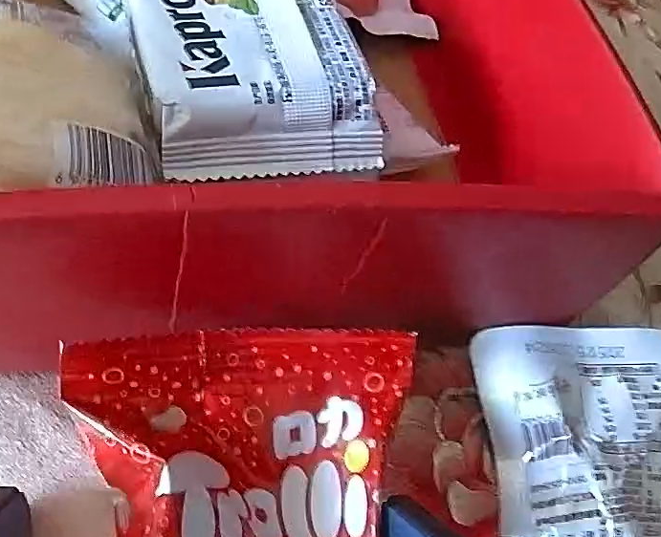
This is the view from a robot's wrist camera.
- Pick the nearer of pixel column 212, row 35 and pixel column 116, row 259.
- Pixel column 116, row 259
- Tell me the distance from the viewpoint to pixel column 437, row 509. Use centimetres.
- About 16.9 cm
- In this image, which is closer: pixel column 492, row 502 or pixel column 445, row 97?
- Pixel column 492, row 502
